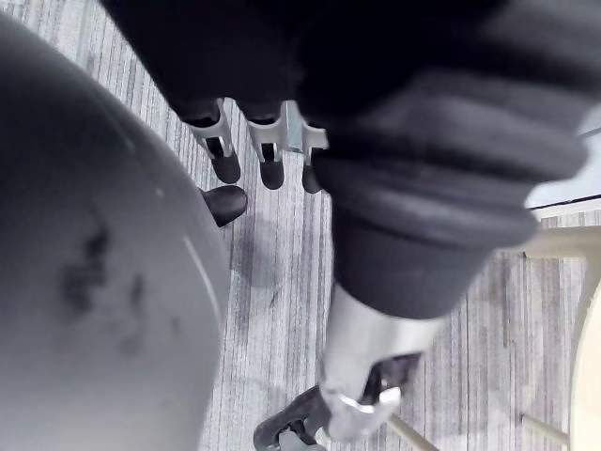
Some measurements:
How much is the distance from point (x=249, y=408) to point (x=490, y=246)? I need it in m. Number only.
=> 0.576
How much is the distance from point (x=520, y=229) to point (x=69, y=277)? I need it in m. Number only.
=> 0.113
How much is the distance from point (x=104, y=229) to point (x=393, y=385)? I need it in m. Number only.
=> 0.103
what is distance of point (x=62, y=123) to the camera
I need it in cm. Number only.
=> 8.3
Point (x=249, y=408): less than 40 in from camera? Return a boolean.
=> True
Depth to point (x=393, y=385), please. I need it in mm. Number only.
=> 93
